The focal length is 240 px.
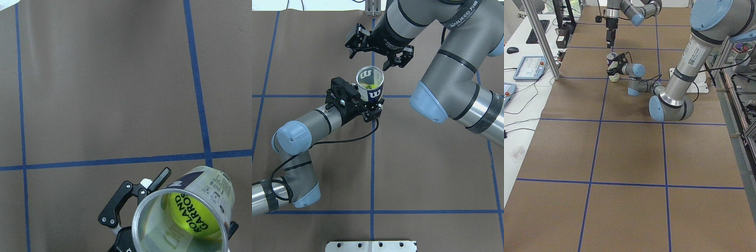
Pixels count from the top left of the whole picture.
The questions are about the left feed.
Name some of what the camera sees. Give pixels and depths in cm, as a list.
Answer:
- yellow-green tennis ball (195, 215): 27.1 cm

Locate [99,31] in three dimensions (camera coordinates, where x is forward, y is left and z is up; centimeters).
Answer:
(48.4, 5.2, 19.0)

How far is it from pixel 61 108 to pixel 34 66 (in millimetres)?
130

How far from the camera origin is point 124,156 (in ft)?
1.475

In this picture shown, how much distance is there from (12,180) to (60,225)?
16.8 cm

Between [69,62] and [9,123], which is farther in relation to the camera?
[9,123]

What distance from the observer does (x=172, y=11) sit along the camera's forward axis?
16.67 inches

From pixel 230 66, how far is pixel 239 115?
0.078 m

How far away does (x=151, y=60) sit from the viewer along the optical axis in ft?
1.429

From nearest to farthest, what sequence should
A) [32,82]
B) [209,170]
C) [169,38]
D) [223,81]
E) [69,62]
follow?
[209,170] → [223,81] → [169,38] → [69,62] → [32,82]

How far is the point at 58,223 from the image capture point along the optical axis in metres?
0.506

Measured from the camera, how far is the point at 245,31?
0.373 meters

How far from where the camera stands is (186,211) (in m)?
0.275

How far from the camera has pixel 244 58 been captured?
0.372 m

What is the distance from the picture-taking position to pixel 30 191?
0.544 meters

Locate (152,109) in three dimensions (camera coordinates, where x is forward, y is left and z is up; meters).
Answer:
(0.431, -0.046, 0.029)

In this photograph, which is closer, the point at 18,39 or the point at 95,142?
the point at 95,142

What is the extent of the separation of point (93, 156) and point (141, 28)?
0.850ft
